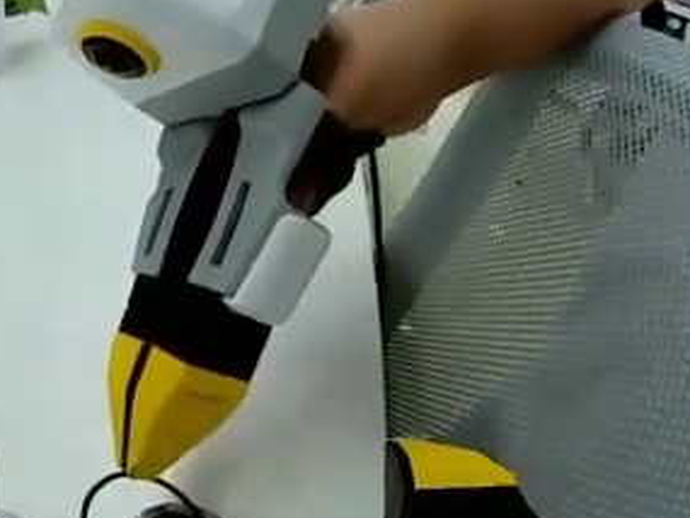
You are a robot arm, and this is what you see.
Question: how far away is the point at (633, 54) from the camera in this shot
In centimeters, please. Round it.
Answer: The point at (633, 54) sits about 20cm away.

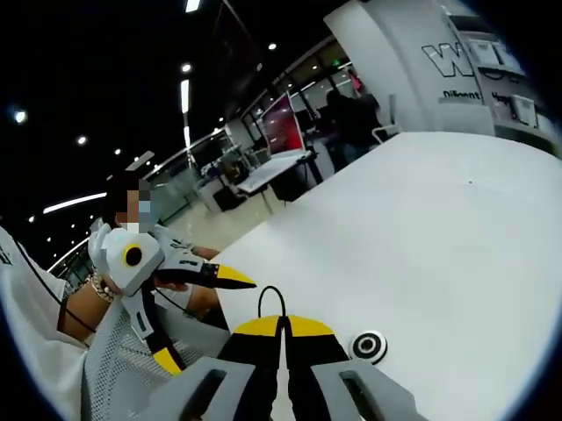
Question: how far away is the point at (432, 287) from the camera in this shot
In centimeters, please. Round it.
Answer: The point at (432, 287) sits about 18cm away.

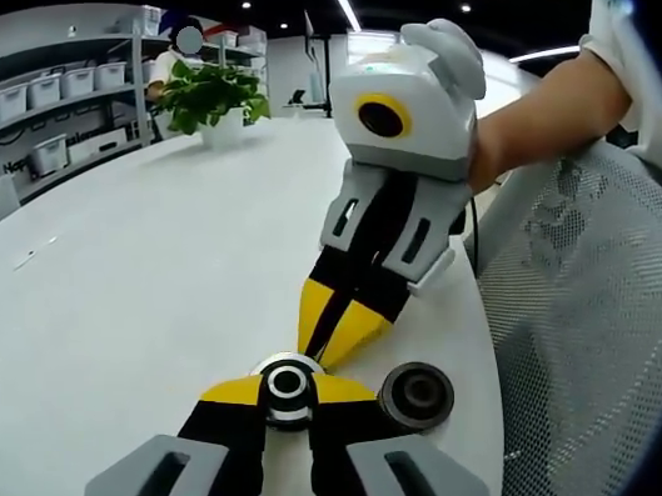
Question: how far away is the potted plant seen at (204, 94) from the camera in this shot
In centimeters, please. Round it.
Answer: The potted plant seen at (204, 94) sits about 60cm away.

